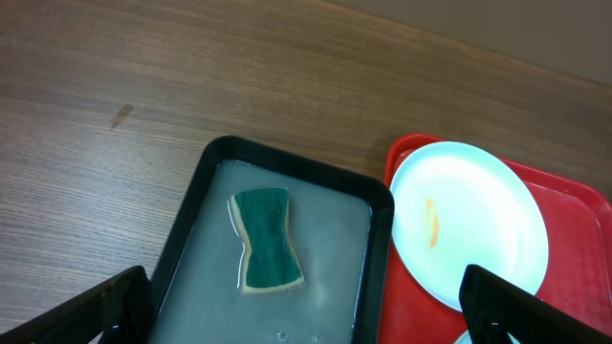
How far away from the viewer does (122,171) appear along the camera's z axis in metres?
0.305

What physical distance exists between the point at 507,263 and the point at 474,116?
193 millimetres

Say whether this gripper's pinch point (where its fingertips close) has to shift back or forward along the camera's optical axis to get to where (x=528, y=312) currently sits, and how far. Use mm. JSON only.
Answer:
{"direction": "back", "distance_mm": 28}

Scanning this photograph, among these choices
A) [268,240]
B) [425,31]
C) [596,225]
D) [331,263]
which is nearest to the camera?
[268,240]

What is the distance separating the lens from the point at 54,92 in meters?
0.323

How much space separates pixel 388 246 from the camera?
28.4cm

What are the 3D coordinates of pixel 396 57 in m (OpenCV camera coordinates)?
(0.125, -0.160, 0.430)

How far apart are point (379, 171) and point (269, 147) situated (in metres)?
0.135

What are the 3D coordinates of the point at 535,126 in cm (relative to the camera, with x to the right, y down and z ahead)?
(32.1, -6.5, 42.9)

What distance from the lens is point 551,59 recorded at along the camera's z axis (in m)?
0.470

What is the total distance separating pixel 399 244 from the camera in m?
0.321

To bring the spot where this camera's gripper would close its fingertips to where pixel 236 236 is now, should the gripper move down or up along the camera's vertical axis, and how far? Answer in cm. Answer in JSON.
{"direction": "down", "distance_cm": 2.8}

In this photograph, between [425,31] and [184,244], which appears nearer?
[184,244]

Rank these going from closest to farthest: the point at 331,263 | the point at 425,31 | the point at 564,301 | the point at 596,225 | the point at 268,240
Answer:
1. the point at 268,240
2. the point at 331,263
3. the point at 564,301
4. the point at 596,225
5. the point at 425,31

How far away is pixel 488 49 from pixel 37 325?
22.52 inches

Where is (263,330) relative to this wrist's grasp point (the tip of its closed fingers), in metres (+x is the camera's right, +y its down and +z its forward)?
(-0.037, 0.105, 0.177)

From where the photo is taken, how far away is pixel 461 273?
32.3 centimetres

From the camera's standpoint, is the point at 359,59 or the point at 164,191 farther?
the point at 359,59

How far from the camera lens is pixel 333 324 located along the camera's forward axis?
284 mm

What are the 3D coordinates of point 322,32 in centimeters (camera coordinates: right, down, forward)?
(2.2, -19.3, 42.3)

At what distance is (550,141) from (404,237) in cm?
27.6

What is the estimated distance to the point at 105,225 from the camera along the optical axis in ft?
0.931

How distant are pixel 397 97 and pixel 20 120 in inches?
16.40

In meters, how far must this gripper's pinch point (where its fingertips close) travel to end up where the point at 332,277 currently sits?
0.216

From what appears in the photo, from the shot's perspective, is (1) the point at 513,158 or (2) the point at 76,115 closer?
(2) the point at 76,115

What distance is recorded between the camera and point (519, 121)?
1.400ft

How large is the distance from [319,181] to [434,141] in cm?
15.2
